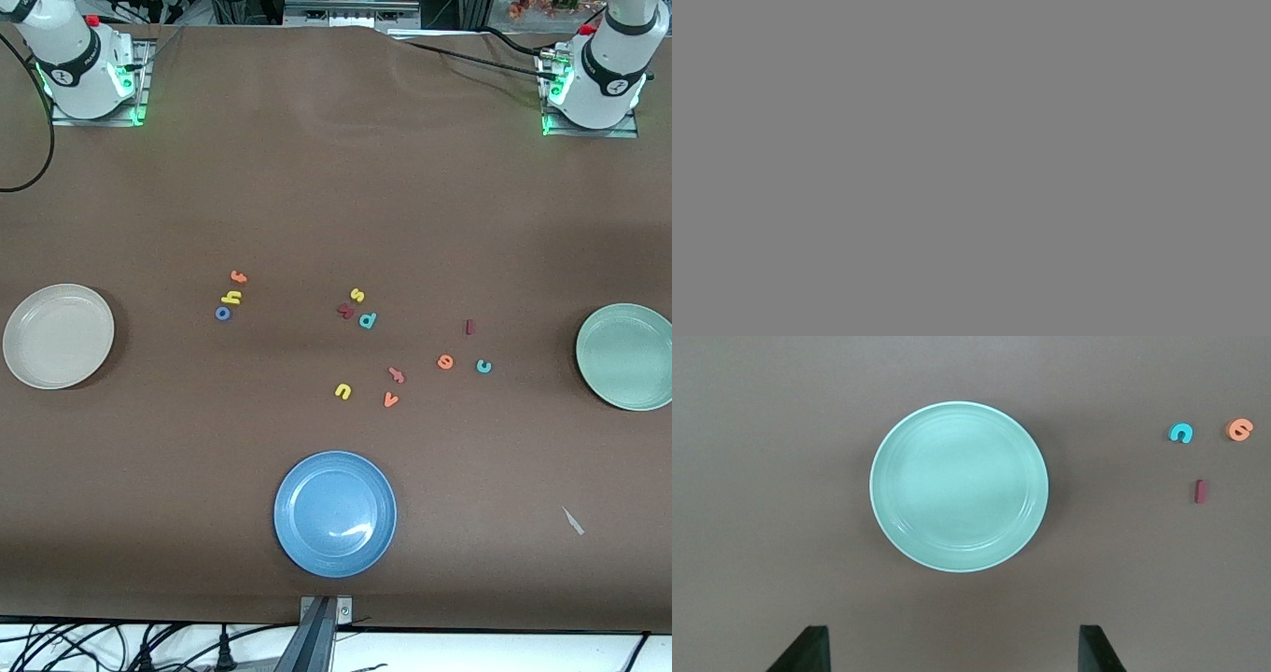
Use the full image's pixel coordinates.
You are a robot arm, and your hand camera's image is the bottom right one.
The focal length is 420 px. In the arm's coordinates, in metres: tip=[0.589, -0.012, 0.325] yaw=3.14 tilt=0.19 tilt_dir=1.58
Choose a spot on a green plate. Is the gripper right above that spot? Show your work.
Green plate: at (959, 487)
Spot straight below the gripper: (970, 449)
Error right in the picture ≈ -0.015 m
Error up in the picture ≈ -0.043 m
Picture right, in the arm's axes = (cos(yaw), sin(yaw)) = (cos(3.14), sin(3.14)) = (-1.000, 0.002)
Picture up, in the arm's axes = (-sin(yaw), cos(yaw)) = (-0.002, -1.000)
Move = error right × picture right + error up × picture up = -0.015 × (-1.000, 0.002) + (-0.043) × (-0.002, -1.000) = (0.015, 0.043) m
Target = tip + move = (0.589, -0.012) + (0.015, 0.043) = (0.604, 0.031) m
Length of the move = √(0.015² + 0.043²) = 0.046 m
Lined up (within 0.02 m)? 0.046 ≥ 0.02, so no
